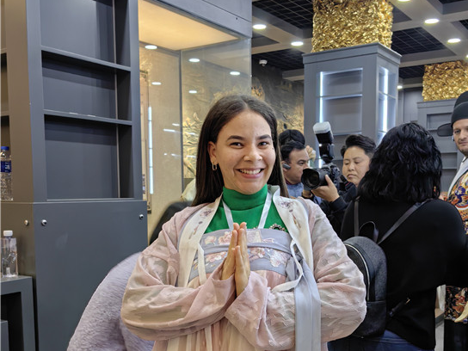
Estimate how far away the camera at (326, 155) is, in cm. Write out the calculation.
Edges: (315, 123), (324, 185)
Physical size ≈ 31.6 cm
Size in the image = √((324 - 315)² + (185 - 123)²) = 63 px
Focal length ≈ 540 px
Depth = focal length · physical size / size in the image = 540 · 31.6 / 63 = 270.9 cm
